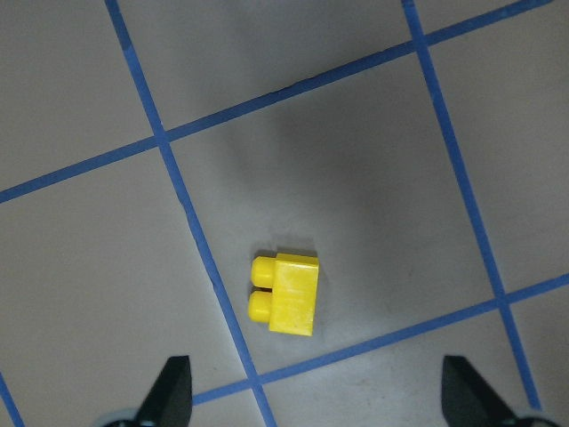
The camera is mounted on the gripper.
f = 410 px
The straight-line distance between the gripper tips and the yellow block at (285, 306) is 18.8 cm.
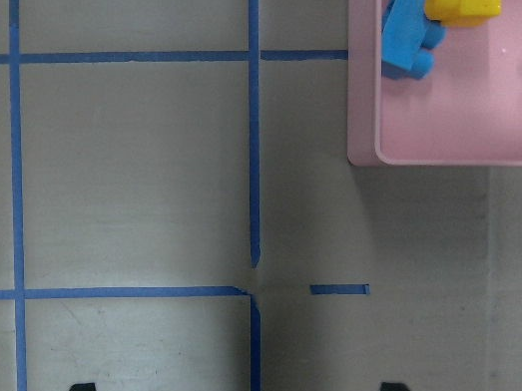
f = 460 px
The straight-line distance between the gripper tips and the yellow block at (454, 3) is 40.7 cm.
